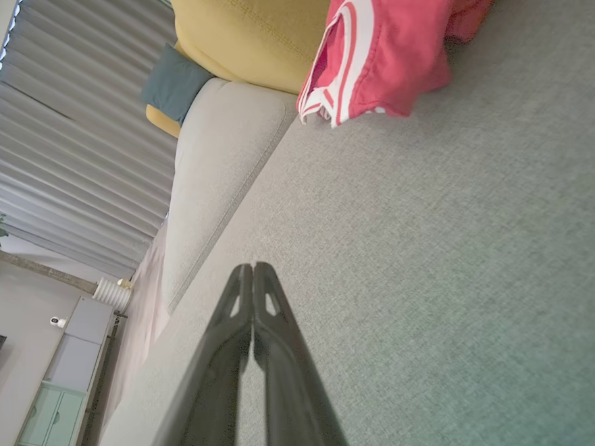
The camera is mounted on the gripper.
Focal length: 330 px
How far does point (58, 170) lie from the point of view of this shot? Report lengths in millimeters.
3324 mm

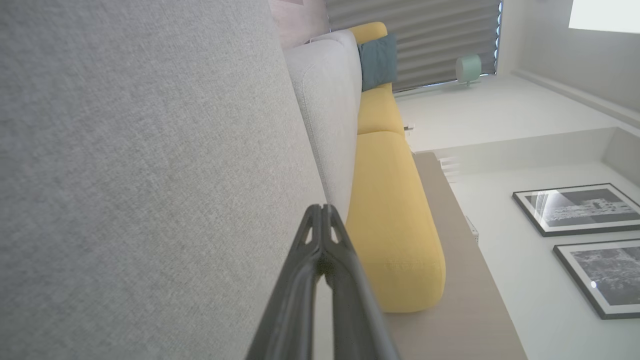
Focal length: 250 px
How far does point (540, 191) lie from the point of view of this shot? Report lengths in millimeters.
1653 mm

